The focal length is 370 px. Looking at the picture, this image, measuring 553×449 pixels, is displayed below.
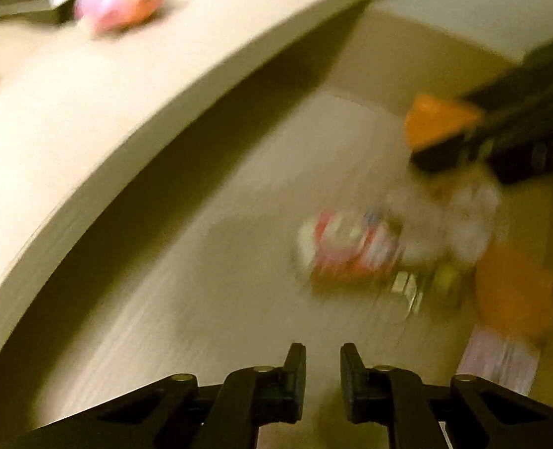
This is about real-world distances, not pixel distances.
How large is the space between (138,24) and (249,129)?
14.3 cm

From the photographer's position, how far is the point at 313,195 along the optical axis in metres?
0.29

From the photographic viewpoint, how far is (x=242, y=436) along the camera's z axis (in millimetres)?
64

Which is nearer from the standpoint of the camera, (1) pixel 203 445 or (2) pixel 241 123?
(1) pixel 203 445

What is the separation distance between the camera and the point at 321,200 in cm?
29.0

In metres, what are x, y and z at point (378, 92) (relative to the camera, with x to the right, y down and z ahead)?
(0.100, -0.136, 0.350)

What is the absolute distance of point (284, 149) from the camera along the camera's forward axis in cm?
32.1

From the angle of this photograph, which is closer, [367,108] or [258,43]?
[258,43]

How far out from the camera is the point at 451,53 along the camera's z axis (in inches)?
11.14

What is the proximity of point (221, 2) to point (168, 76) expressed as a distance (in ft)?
0.38

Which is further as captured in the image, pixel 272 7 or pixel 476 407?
pixel 272 7

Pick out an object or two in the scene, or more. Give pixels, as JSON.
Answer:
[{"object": "keyring", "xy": [411, 290]}, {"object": "pink packet", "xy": [500, 362]}]

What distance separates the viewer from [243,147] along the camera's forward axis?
0.33 m

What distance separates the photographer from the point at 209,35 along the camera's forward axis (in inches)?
9.03

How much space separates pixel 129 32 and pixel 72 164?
144mm

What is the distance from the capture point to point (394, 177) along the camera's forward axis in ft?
0.98

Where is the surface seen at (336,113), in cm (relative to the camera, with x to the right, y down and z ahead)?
(5.6, -10.9, 34.7)
